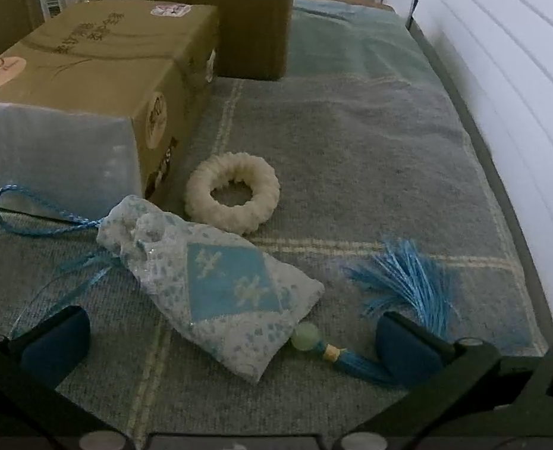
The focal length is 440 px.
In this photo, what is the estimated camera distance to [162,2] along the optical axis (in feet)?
0.736

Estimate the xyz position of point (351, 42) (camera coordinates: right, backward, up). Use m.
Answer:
(0.064, -0.339, 0.148)

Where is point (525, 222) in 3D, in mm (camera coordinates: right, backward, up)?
(136, -214, 1)

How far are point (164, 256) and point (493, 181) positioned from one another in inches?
7.94

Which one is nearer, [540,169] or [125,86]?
[125,86]

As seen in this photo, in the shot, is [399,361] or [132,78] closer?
[399,361]

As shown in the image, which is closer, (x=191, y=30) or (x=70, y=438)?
(x=70, y=438)

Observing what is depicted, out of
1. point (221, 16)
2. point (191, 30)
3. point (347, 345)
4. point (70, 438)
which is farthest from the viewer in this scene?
point (221, 16)

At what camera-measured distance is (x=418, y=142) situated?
238mm

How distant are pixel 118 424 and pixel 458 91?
0.329 m

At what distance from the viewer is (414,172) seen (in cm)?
21.9

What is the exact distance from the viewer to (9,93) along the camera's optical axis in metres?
0.146

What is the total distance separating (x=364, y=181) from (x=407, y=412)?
0.153m

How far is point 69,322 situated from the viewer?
0.119m

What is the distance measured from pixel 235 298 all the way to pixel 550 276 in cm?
15.2

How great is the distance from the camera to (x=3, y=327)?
0.139m

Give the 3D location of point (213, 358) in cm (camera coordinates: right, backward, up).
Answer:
(-2.0, -14.2, -4.4)

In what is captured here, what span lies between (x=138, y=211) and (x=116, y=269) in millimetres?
28

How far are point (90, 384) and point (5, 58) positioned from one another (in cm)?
15.0

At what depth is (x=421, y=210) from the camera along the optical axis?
202 millimetres

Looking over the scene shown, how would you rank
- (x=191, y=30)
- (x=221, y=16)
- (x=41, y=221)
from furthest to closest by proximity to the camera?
(x=221, y=16) > (x=191, y=30) > (x=41, y=221)

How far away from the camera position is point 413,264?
0.565 ft

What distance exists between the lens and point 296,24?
35.7 cm
